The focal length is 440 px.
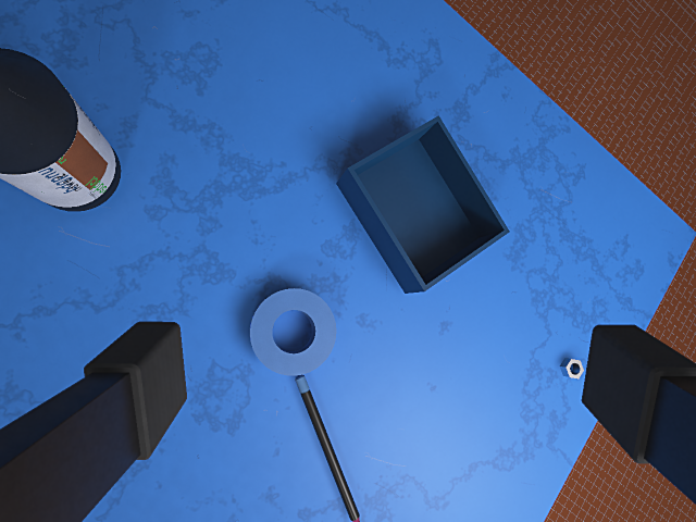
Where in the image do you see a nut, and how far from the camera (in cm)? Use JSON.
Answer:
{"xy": [575, 371], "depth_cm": 39.7}

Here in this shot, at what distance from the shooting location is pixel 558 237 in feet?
1.353

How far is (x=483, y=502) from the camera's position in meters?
0.368

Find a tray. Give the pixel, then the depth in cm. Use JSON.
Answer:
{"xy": [422, 206], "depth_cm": 38.0}

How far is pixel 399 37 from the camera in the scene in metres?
0.396

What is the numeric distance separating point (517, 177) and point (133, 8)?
34.9 cm

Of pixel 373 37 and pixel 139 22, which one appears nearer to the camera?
pixel 139 22

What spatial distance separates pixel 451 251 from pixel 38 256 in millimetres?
314

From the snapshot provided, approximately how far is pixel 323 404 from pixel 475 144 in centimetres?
26.1

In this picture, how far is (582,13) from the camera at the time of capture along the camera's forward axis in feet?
4.891

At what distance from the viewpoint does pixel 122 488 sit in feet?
1.008

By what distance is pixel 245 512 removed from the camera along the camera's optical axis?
0.324m

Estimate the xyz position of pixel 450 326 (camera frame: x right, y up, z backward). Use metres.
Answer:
(0.087, -0.056, -0.378)

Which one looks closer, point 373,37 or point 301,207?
point 301,207

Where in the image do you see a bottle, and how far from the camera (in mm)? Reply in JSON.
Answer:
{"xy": [50, 139], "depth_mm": 222}

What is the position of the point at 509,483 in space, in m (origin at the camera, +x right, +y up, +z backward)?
(0.136, -0.188, -0.375)

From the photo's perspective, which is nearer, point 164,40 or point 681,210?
point 164,40

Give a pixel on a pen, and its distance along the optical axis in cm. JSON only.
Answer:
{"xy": [327, 448], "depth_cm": 33.5}

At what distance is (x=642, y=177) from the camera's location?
1.476 metres

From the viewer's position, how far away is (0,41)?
12.57 inches

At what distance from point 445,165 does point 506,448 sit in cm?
24.5
